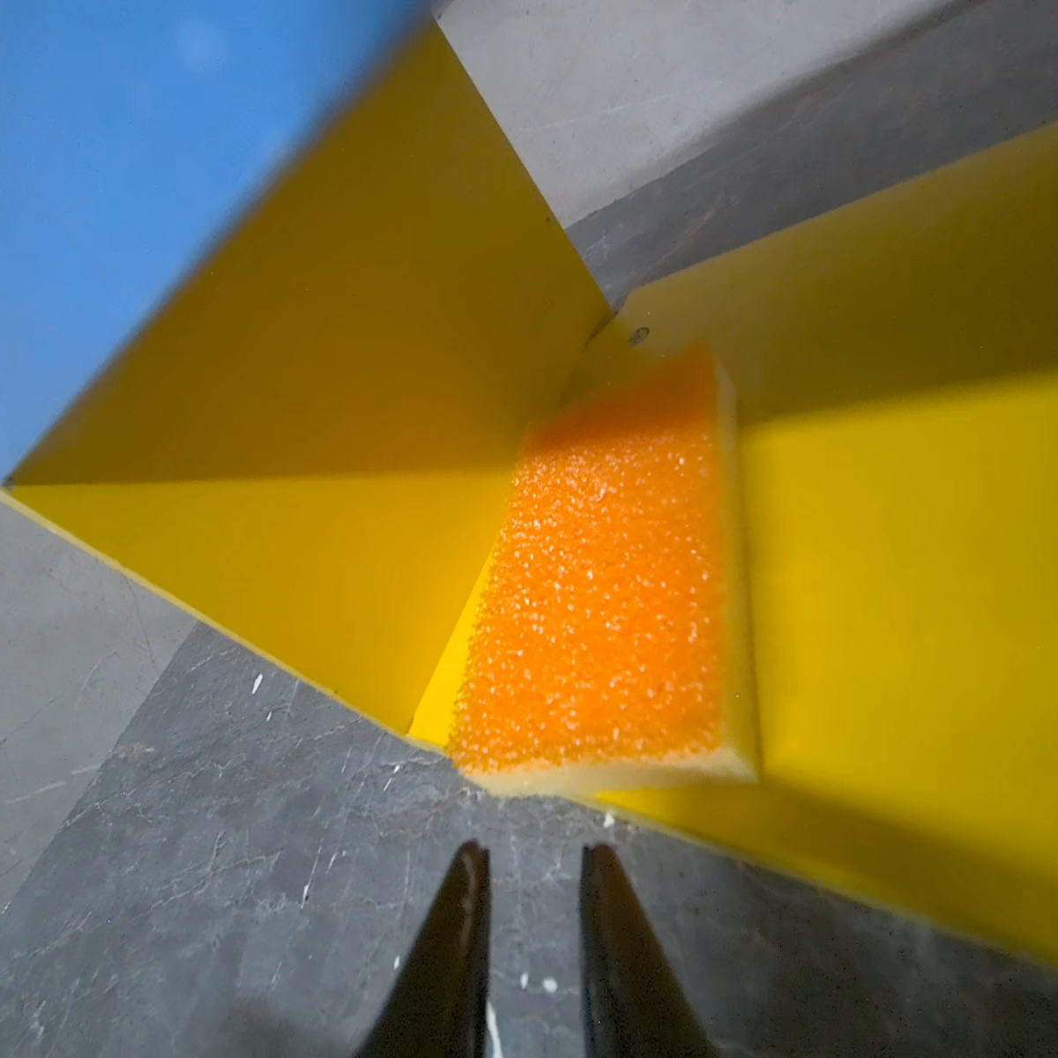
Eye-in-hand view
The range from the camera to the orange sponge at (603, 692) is 12.9 cm.
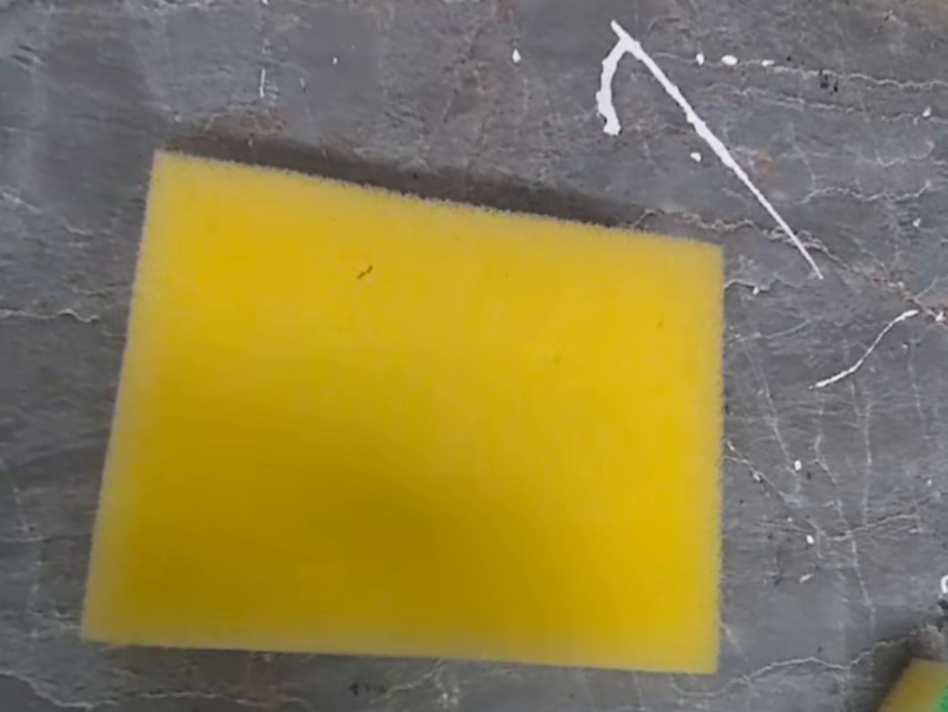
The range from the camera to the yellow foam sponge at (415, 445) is 14.7 cm.
